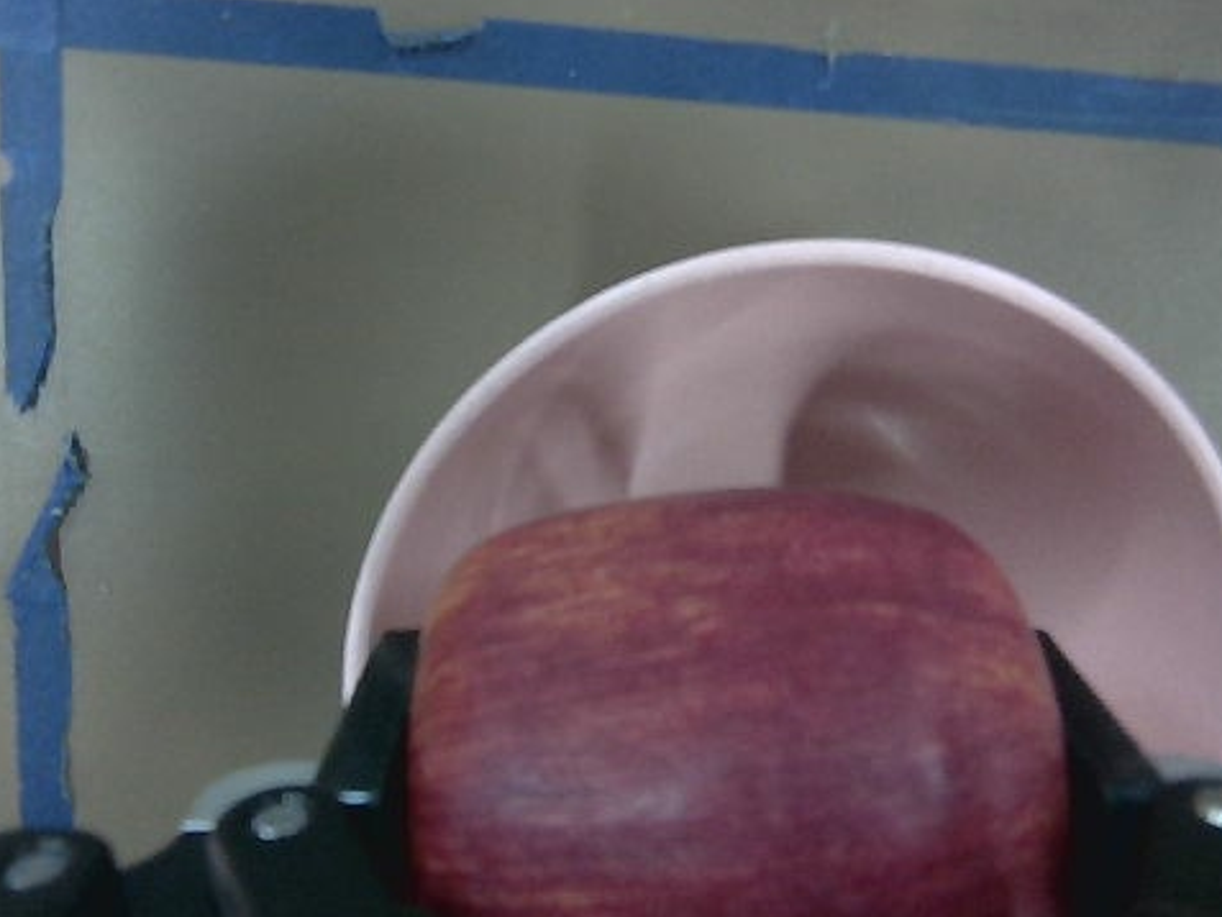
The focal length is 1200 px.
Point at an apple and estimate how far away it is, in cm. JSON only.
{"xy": [739, 764], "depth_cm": 11.0}
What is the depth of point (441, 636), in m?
0.128
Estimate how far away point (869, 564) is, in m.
0.124
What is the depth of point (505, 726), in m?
0.115
